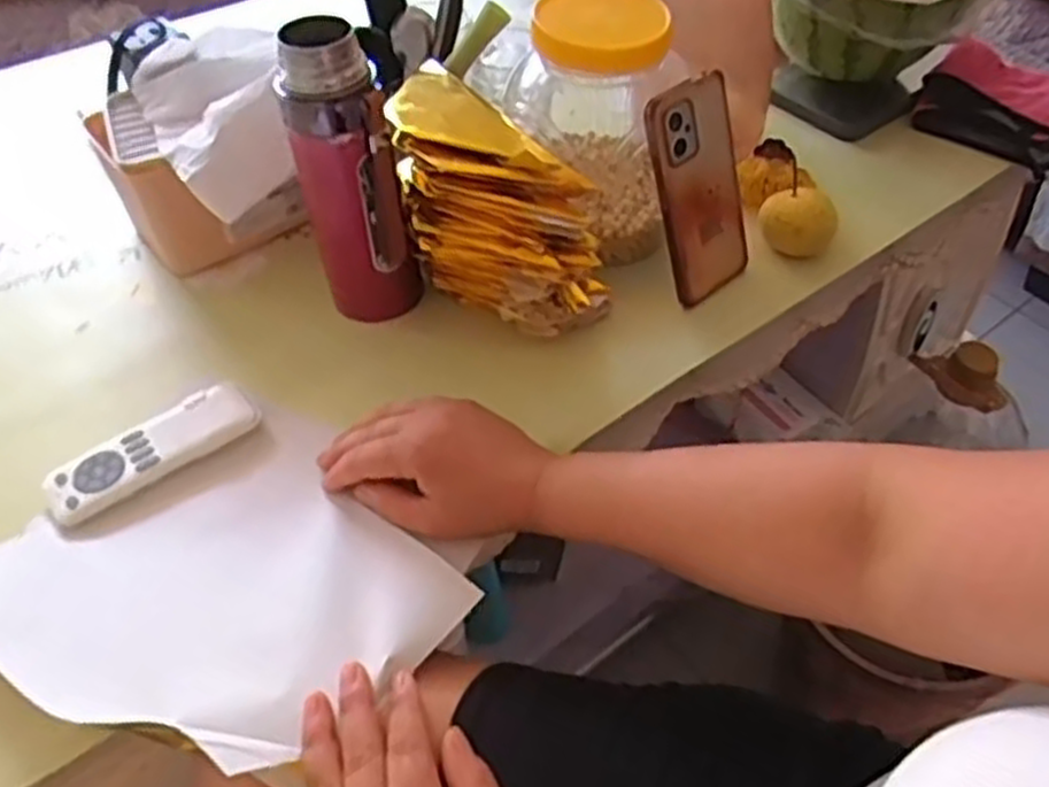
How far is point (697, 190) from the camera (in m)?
0.64
